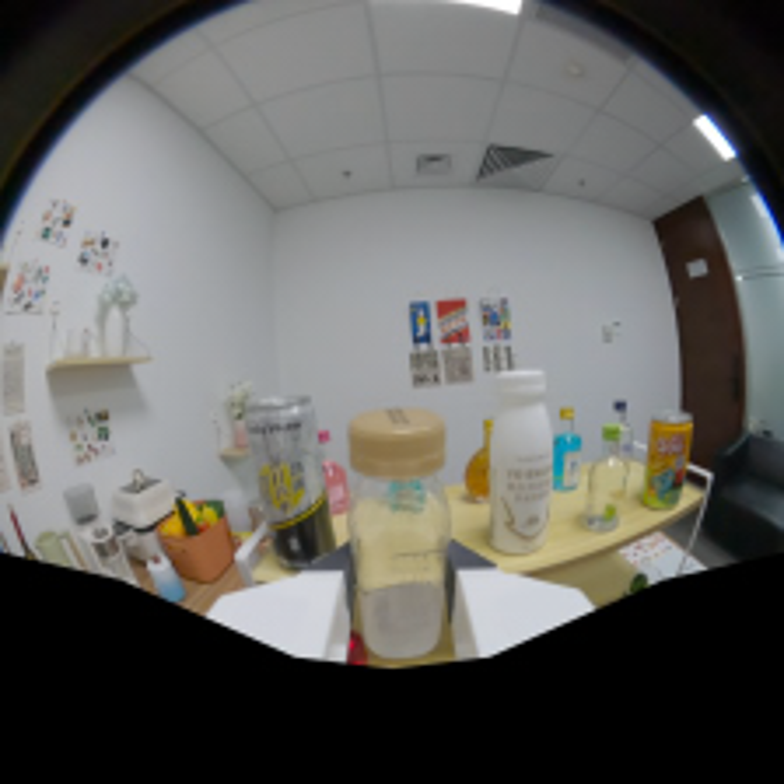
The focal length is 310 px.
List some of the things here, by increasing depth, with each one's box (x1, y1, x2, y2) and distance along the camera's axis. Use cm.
1. black and silver can: [245, 396, 336, 570]; 19.9 cm
2. clear glass bottle: [584, 424, 630, 532]; 20.1 cm
3. white bottle: [490, 371, 553, 553]; 20.3 cm
4. blue liquid bottle: [553, 410, 581, 490]; 30.3 cm
5. amber liquid bottle: [466, 420, 494, 504]; 31.9 cm
6. pink liquid bottle: [318, 430, 350, 514]; 32.6 cm
7. orange basket: [158, 518, 234, 584]; 56.9 cm
8. white bottle: [220, 490, 252, 532]; 65.6 cm

